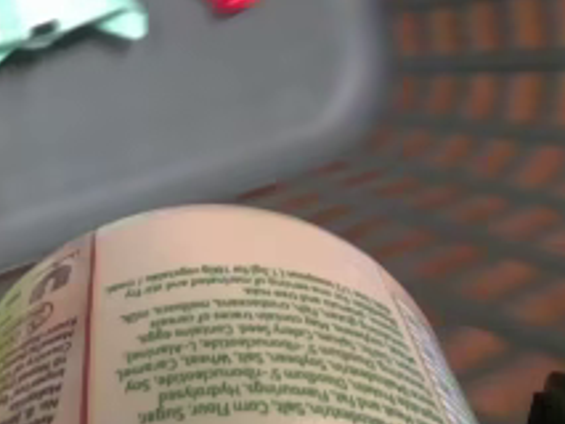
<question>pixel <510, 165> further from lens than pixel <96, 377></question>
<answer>yes</answer>
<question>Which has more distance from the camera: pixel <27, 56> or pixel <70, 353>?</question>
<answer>pixel <27, 56></answer>
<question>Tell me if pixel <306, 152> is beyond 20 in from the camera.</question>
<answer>no</answer>
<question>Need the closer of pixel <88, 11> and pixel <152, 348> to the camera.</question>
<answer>pixel <152, 348></answer>
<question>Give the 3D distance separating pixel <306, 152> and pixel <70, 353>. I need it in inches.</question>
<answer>12.4 in</answer>
